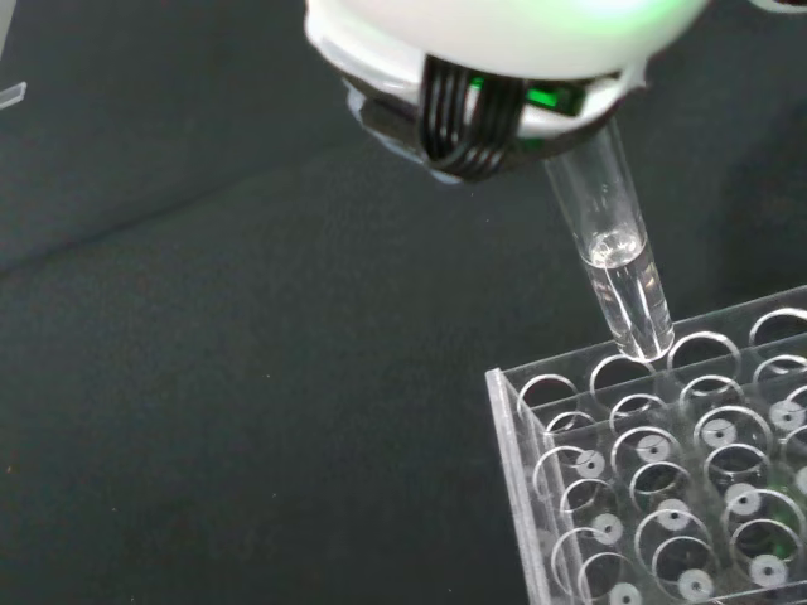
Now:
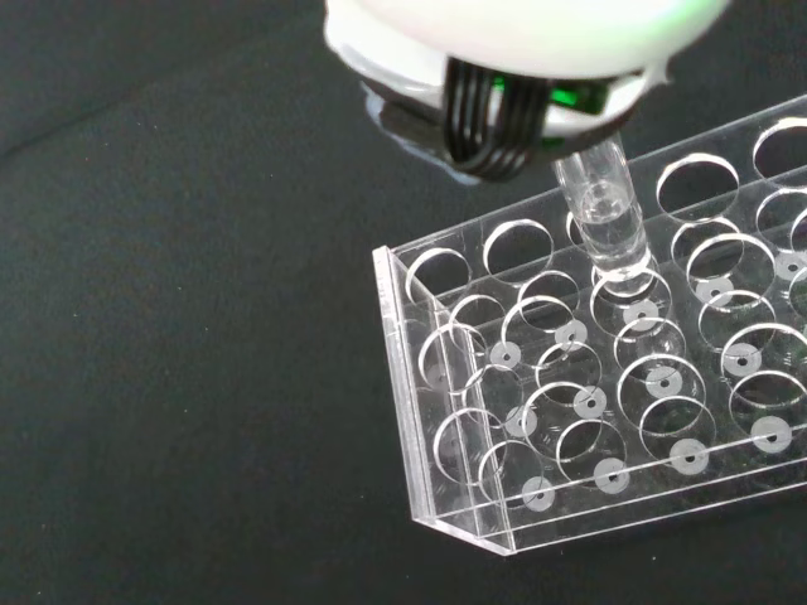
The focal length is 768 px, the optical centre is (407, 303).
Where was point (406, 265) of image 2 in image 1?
[516, 388]
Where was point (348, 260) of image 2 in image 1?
[433, 358]
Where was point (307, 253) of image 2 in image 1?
[392, 351]
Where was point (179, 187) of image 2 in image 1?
[267, 279]
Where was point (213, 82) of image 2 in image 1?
[300, 183]
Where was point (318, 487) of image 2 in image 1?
[406, 577]
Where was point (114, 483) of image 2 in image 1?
[204, 561]
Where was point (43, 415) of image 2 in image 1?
[133, 490]
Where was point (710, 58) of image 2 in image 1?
[774, 197]
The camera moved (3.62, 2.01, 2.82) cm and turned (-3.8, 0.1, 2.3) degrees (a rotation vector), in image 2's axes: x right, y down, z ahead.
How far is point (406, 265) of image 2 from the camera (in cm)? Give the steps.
In image 1: (516, 388)
Lens distortion: small
With the camera's turn undone = (516, 388) rotated by (3.8, -0.1, -2.3) degrees = (516, 332)
Disparity in x = 516 - 406 = 110 px
Pixels from centre = 516 - 407 = 109 px
Depth = (focal length * move right - pixels from centre * move ahead) / disparity = (768 * 3.62 - 109 * 2.82) / 110 = (2780.16 - 307.38) / 110 = 2472.78 / 110 = 22.5 cm
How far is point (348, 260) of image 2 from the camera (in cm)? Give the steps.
In image 1: (433, 358)
Lens distortion: small
With the camera's turn undone = (433, 358) rotated by (3.8, -0.1, -2.3) degrees = (433, 306)
Disparity in x = 433 - 348 = 85 px
Pixels from centre = 433 - 407 = 26 px
Depth = (focal length * move right - pixels from centre * move ahead) / disparity = (768 * 3.62 - 26 * 2.82) / 85 = (2780.16 - 73.32) / 85 = 2706.84 / 85 = 31.8 cm
